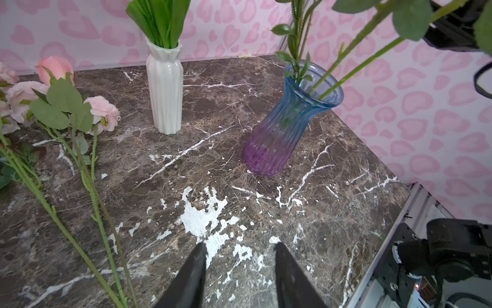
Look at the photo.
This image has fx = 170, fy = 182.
Along the approach vector, what's the offset from the TCP to the ruffled pink flower at (103, 109)? Measure in inches. Roughly is fine. Digits only. -> 11
offset fingertips→the white vase at (164, 68), gripper frame, all three axes
Measure in inches. Roughly is fine. Digits only. Use signs: + is right and down and forward. -> (-5, -3, 10)
Would the hand remain short of the long green stem at (84, 170) following a 4 inches forward move along its axis? Write 1 for yes and 0 for no. -> 1
Q: in the tool frame, how should the end effector translate to align with the ruffled pink flower at (103, 109)? Measure in inches. Roughly is fine. Digits only. Positive means right and down. -> (-11, 0)
The long green stem at (84, 170): left or right of the hand? -> left
